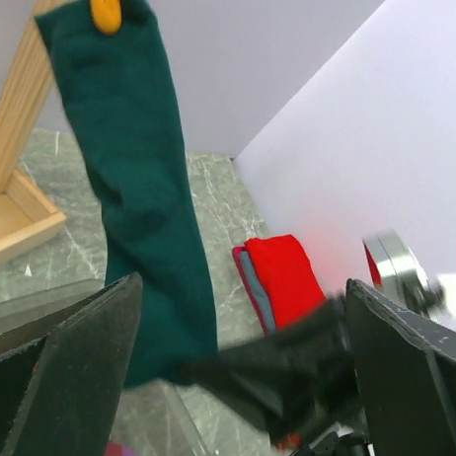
### Moving the orange clip the greatest distance sideways to touch a side border, which border, right or left, would it touch?
right

### Would a rule saying the gripper must be to the left of the orange clip, in the camera's view, be satisfied?
no

